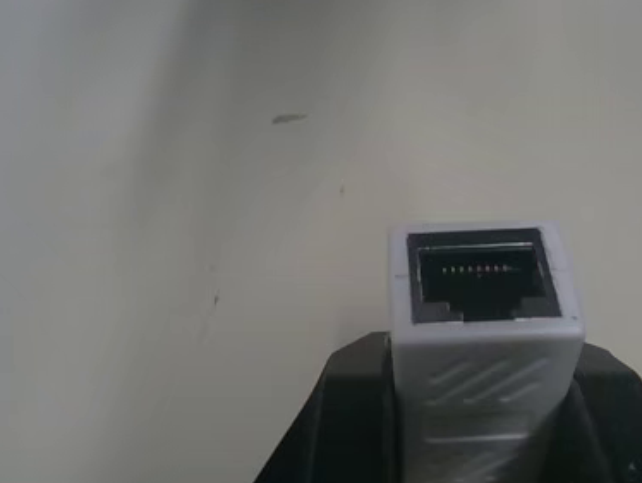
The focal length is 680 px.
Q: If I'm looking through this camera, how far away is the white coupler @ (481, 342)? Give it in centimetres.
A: 7 centimetres
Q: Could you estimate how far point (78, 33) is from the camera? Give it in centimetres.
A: 17 centimetres
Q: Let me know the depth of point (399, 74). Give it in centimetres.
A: 16 centimetres
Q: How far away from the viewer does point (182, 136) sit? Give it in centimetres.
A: 14 centimetres
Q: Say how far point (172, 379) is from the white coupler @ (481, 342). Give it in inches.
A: 2 inches
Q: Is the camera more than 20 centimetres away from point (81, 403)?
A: nope
